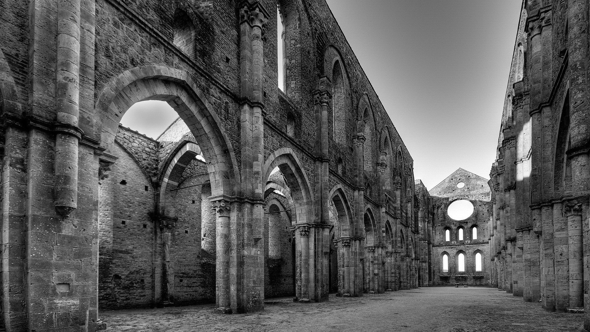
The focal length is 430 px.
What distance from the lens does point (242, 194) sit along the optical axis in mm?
12227

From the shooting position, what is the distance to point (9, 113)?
6.22 meters

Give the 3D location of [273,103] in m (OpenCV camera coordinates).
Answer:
(-0.73, -2.16, 14.84)

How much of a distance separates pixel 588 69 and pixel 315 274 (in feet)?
37.3

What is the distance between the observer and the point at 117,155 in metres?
14.7

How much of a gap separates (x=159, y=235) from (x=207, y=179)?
3.19 m

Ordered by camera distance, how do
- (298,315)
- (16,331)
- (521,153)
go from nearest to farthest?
1. (16,331)
2. (298,315)
3. (521,153)

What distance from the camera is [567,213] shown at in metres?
11.1

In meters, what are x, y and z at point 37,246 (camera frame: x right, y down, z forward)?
(-3.70, 1.15, 6.19)

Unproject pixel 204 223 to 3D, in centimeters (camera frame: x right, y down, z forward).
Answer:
(-410, 260, 1947)

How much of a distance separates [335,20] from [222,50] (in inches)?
453

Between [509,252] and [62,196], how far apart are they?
77.8ft

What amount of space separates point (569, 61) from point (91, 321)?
1128 centimetres

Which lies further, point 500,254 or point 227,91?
point 500,254

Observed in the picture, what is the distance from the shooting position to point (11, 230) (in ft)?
20.0

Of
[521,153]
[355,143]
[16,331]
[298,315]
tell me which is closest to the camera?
[16,331]

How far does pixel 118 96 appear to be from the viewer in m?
8.53

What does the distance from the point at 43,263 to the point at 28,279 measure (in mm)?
283

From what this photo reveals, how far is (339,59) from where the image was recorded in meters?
22.3

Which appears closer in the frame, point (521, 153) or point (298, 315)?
point (298, 315)

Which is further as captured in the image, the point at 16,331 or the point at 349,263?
the point at 349,263

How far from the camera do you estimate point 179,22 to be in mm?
11141

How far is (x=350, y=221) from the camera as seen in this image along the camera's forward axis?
22172mm
